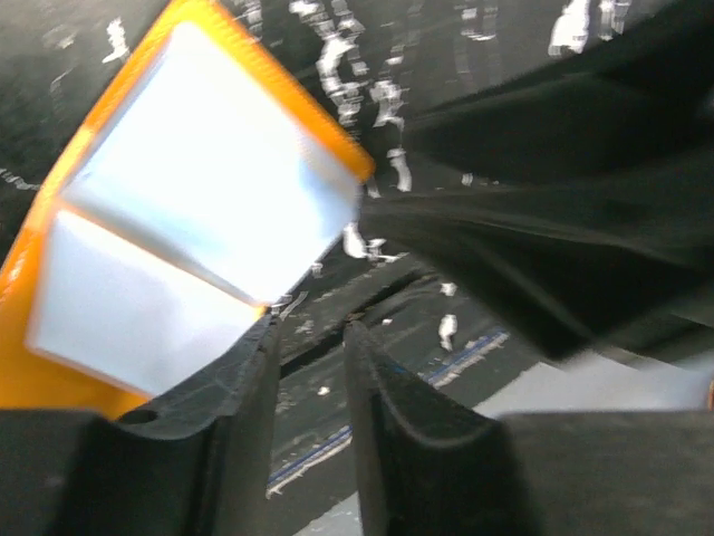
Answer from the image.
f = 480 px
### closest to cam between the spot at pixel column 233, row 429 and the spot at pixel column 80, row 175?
the spot at pixel column 233, row 429

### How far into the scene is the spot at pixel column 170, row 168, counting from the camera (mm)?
~166 millimetres

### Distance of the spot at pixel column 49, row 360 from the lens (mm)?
~171 millimetres

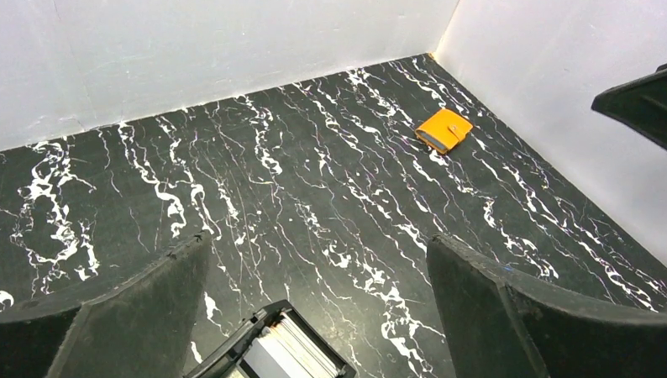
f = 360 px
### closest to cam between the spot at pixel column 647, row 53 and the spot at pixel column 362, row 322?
the spot at pixel column 362, row 322

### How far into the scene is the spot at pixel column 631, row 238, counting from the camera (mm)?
~685 millimetres

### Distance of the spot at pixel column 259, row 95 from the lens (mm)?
~708 millimetres

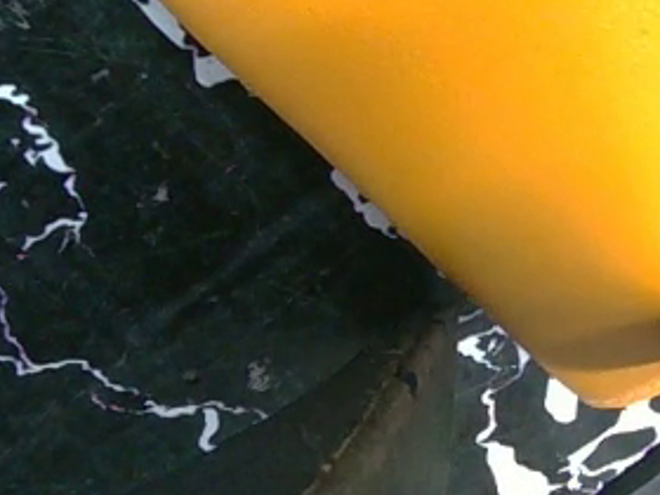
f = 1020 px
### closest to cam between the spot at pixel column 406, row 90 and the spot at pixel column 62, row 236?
the spot at pixel column 406, row 90

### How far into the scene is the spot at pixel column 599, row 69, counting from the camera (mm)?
~98 millimetres

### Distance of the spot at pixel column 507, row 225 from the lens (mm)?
~117 millimetres

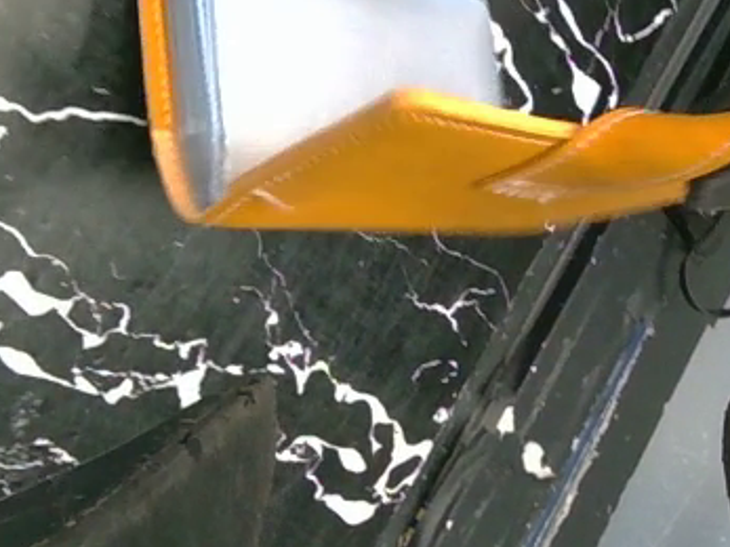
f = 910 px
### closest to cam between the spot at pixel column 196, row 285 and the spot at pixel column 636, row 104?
the spot at pixel column 196, row 285

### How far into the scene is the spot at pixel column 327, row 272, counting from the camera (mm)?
~284 millimetres

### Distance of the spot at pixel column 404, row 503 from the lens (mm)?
~338 millimetres

